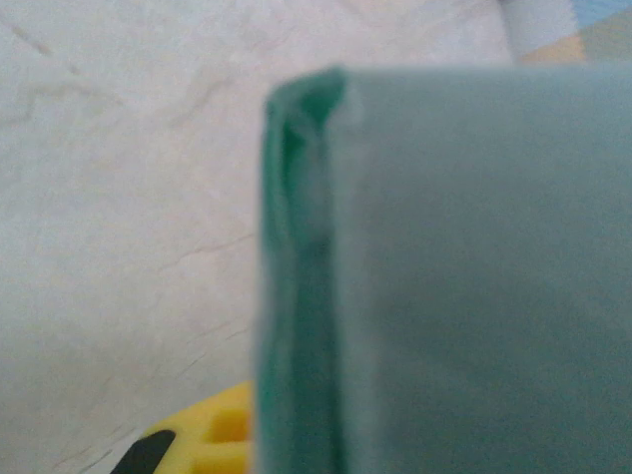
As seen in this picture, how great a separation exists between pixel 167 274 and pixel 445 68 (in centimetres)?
32.1

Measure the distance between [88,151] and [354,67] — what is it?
16.8cm

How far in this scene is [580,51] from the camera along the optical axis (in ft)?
1.840

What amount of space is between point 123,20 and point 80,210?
68mm

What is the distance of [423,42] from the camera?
0.322 m

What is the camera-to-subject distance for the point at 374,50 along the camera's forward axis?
0.840ft

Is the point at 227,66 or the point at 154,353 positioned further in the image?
the point at 227,66

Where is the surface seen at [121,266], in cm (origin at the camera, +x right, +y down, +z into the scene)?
(-5.7, 0.9, 11.4)

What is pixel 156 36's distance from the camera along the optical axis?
0.137 metres

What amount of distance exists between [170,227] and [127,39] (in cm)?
6.5

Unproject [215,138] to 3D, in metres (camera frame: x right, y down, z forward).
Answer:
(-0.038, -0.038, 0.148)

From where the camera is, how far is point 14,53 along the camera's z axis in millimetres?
104

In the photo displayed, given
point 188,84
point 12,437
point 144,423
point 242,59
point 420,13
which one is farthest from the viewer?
point 420,13

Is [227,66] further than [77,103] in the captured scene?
Yes

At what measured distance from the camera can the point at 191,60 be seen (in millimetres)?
147

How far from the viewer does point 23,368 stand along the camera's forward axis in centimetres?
9.2

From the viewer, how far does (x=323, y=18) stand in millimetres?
220

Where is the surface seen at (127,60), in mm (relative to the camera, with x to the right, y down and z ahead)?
(-62, -58, 127)

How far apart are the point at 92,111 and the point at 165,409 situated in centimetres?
9.2

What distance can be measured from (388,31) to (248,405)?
280 millimetres

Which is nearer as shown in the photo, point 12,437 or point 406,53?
point 12,437

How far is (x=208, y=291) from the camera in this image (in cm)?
13.3

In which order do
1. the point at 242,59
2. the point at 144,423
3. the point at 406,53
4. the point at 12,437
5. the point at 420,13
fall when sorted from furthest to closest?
the point at 420,13 → the point at 406,53 → the point at 242,59 → the point at 144,423 → the point at 12,437
